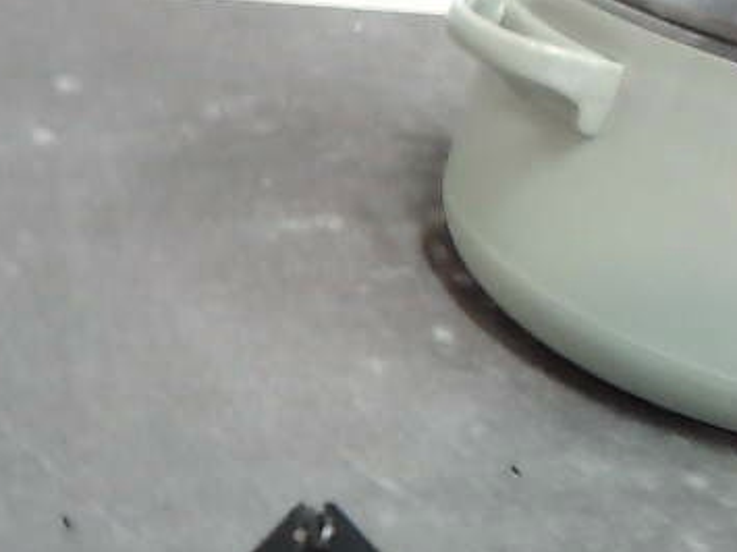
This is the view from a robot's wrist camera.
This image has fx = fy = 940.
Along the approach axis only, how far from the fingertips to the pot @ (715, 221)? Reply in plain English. For the fingertips to be even with the pot @ (715, 221), the arm must advance 6.8 inches.
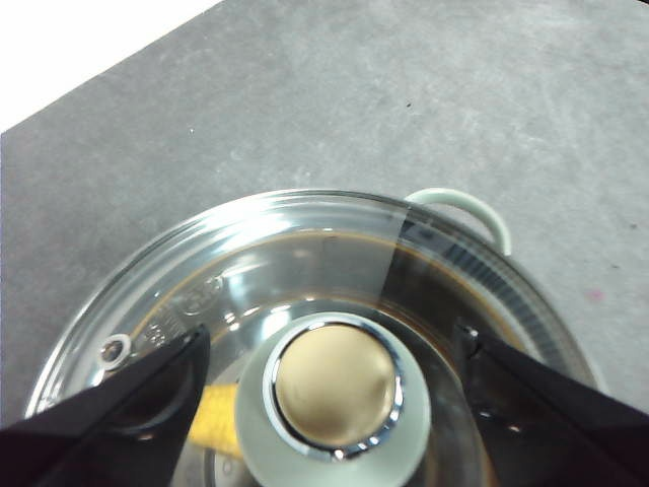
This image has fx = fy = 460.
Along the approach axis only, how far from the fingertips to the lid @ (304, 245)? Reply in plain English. For the fingertips to be even with the lid @ (304, 245), the arm must advance 5.1 inches.
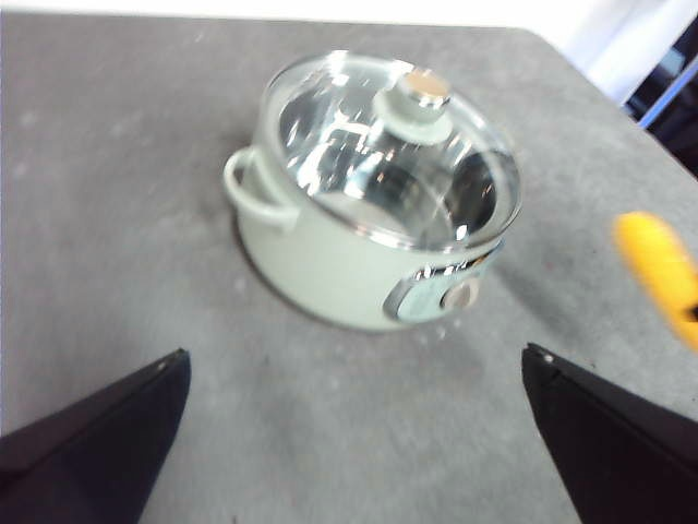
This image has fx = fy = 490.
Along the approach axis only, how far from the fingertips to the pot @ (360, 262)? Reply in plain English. For the fingertips to be even with the pot @ (360, 262), the arm must advance 9.1 inches.
